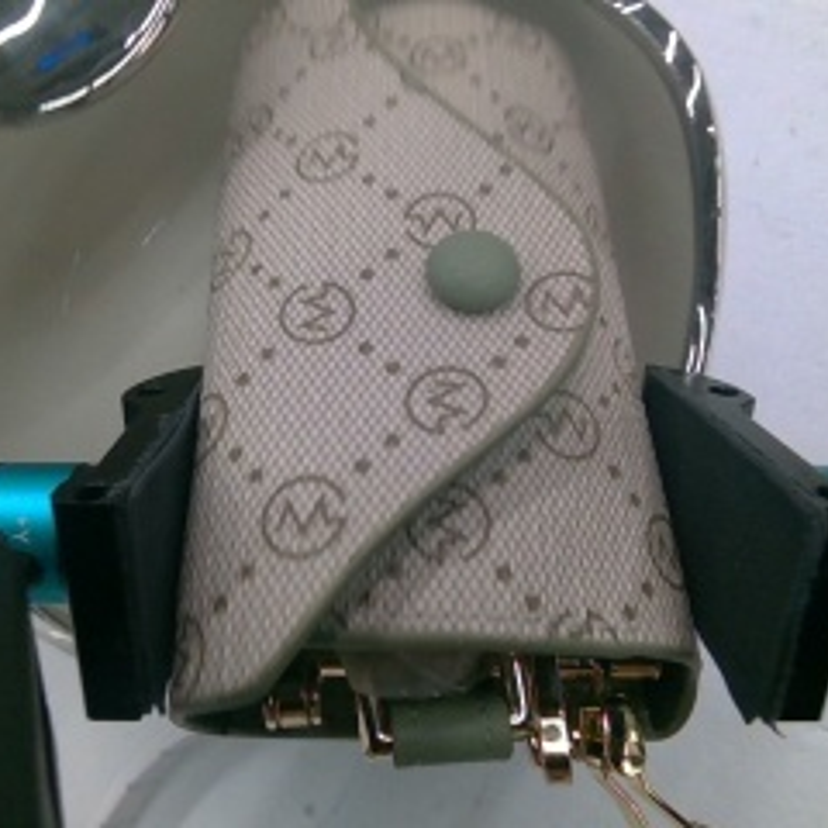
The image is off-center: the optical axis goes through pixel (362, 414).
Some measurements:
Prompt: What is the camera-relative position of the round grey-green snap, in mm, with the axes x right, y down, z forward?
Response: (13, -17, 91)

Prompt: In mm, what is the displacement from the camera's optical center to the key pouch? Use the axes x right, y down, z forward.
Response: (7, 2, 85)

